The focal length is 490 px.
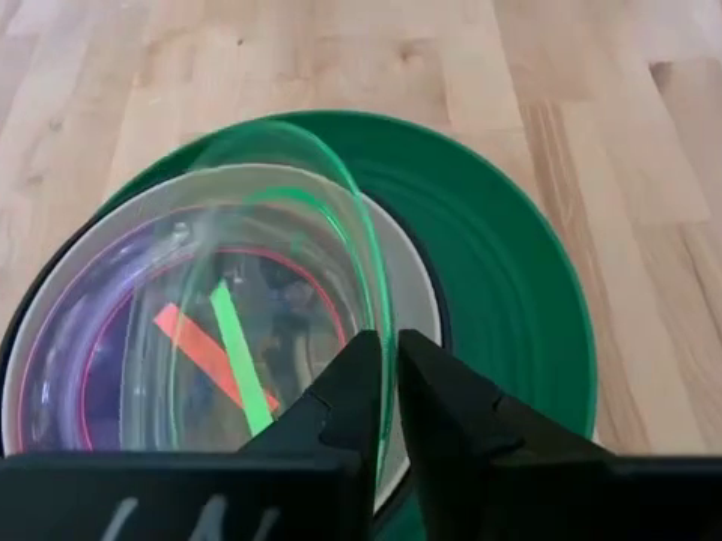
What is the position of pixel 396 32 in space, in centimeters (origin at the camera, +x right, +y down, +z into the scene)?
(2.7, -18.2, 37.3)

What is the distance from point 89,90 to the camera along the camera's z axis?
364mm

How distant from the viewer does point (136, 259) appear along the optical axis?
0.754ft

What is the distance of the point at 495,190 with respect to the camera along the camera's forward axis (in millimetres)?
225

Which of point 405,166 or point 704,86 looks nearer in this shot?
point 405,166

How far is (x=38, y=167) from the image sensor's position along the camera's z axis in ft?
1.087

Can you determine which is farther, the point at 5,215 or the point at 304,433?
the point at 5,215

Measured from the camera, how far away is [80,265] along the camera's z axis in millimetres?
225

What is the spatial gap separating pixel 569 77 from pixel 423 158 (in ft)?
0.549

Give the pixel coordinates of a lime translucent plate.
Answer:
(263, 239)

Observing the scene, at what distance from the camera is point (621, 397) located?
0.788ft

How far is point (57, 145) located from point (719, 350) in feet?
1.406

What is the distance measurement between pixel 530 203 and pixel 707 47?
0.815ft

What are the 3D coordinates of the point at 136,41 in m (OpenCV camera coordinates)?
(-0.183, -0.187, 0.388)

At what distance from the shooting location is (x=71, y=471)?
33 mm

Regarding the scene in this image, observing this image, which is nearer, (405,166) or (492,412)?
(492,412)

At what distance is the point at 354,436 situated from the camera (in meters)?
0.061

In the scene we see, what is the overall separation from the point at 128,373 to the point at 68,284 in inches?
2.02
